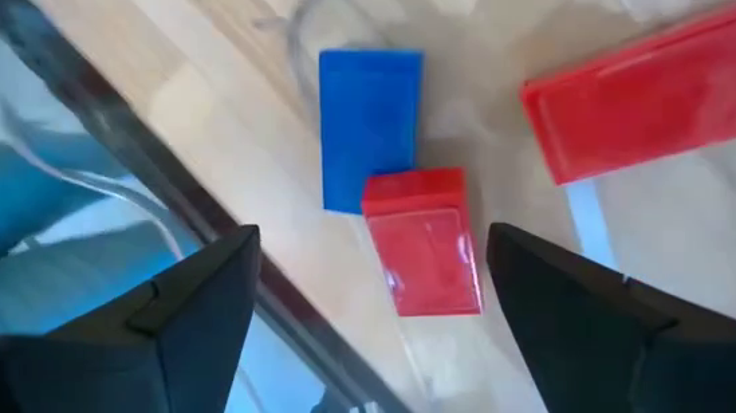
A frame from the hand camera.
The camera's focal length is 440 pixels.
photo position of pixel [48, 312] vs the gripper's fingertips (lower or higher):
Lower.
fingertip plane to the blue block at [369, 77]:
6 cm.
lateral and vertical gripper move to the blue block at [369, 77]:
Left 0 cm / up 3 cm.
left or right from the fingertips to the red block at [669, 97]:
Right.
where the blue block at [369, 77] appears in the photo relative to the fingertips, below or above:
Above.
